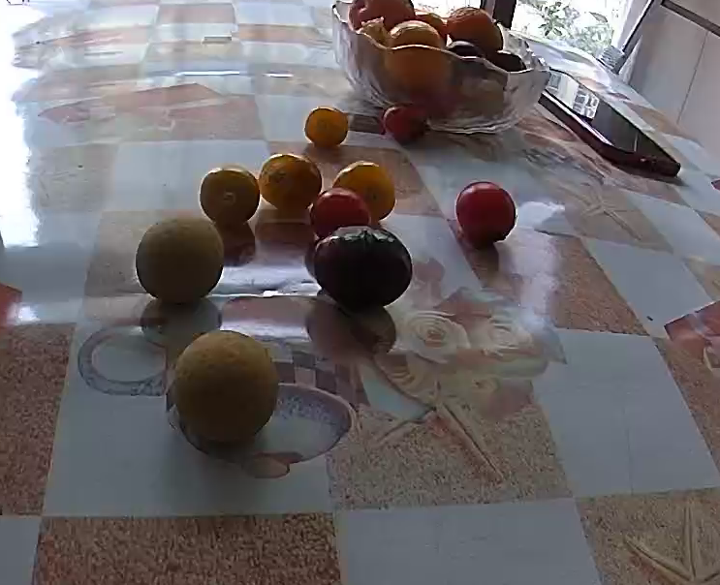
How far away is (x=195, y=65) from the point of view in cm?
35.4

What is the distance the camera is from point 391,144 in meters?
0.291

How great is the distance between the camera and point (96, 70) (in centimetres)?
33.5

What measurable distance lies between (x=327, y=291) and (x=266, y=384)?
0.053m

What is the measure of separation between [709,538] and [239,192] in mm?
183

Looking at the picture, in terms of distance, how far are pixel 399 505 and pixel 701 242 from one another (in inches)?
10.31

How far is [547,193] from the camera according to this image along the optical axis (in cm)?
28.6

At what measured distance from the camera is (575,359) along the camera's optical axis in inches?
7.42

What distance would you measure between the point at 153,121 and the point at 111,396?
0.179 meters

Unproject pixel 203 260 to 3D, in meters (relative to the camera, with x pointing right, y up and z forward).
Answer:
(-0.043, 0.010, 0.164)

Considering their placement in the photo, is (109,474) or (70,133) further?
(70,133)

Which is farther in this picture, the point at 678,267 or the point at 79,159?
the point at 678,267

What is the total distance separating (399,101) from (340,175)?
0.363 feet

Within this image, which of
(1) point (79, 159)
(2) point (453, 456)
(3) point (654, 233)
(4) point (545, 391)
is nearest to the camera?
(2) point (453, 456)

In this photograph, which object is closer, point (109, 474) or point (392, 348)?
point (109, 474)

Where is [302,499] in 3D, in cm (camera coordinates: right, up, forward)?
(-1.2, -4.6, 12.8)

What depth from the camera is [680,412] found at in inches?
7.17

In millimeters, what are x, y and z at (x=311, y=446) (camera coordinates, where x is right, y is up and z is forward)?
(-11, -37, 140)

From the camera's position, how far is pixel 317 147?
10.79 inches

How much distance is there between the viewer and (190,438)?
0.442ft

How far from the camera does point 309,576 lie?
11.3 centimetres

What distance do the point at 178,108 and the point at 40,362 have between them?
18.8 cm

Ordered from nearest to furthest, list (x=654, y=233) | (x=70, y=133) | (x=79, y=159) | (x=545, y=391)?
(x=545, y=391) → (x=79, y=159) → (x=70, y=133) → (x=654, y=233)
